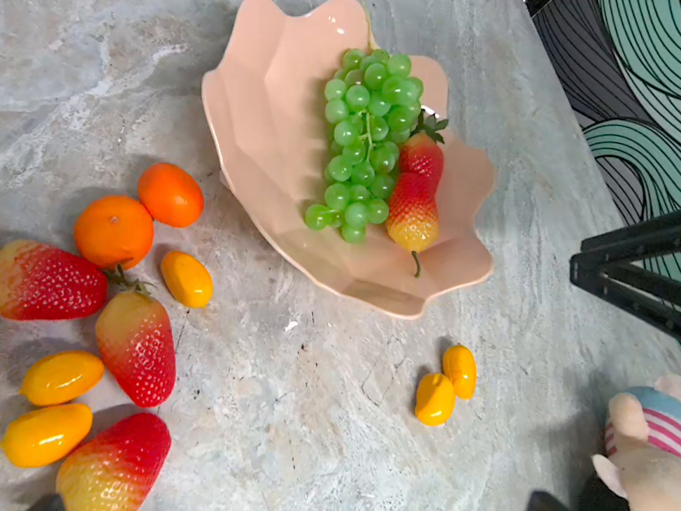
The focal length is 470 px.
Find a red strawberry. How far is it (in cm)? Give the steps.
Pixel: (108, 472)
Edges: (95, 438), (140, 506)
Size in pixels = √((140 - 95)² + (506 - 438)²) = 82 px
True size ≈ 3.8 cm
Depth = focal length · true size / size in pixels = 470 · 3.8 / 82 = 21.8 cm
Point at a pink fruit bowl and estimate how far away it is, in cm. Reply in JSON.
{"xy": [280, 59], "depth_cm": 37.4}
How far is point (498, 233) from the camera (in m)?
0.487
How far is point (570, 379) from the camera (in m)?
0.457
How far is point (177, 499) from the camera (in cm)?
26.0
